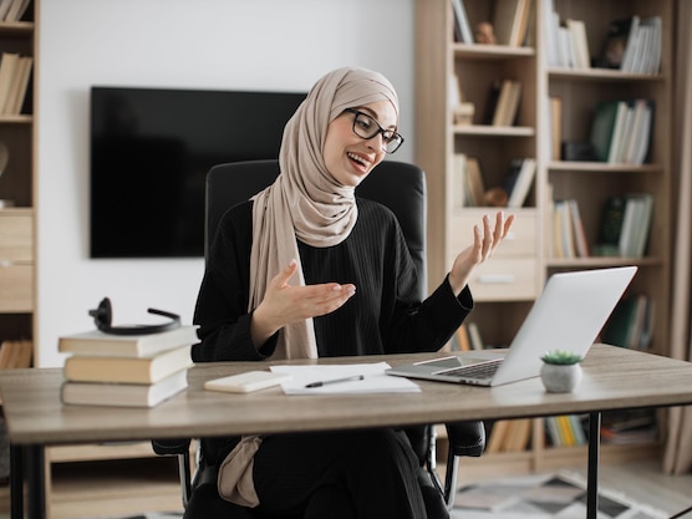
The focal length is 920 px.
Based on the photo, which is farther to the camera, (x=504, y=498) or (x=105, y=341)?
(x=504, y=498)

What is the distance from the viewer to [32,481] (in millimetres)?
1219

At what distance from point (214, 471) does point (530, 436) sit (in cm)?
233

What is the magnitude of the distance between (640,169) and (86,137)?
2281 mm

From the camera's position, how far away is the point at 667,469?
376cm

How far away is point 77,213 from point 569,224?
2.02m

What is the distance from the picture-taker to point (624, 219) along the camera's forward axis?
396 centimetres

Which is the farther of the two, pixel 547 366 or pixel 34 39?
pixel 34 39

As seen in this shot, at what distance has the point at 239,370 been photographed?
5.40 ft

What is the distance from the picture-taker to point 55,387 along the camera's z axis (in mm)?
1481

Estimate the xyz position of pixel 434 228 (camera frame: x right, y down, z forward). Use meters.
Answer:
(0.36, -0.13, 3.70)

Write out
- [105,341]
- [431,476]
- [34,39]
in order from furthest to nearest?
[34,39]
[431,476]
[105,341]

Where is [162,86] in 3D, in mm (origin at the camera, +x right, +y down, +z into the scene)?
(-720, -679, 3602)

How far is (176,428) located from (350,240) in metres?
0.92

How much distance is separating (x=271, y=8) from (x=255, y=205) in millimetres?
1884

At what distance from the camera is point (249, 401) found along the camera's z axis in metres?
1.37

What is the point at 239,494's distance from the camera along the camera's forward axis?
1632mm

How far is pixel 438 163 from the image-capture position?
367 cm

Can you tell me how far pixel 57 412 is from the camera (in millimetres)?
1280

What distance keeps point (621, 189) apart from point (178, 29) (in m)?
2.10

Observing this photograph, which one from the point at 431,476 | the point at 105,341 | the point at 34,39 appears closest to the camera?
the point at 105,341

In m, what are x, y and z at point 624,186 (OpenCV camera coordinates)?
(1.28, -0.34, 4.20)

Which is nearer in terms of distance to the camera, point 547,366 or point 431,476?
point 547,366
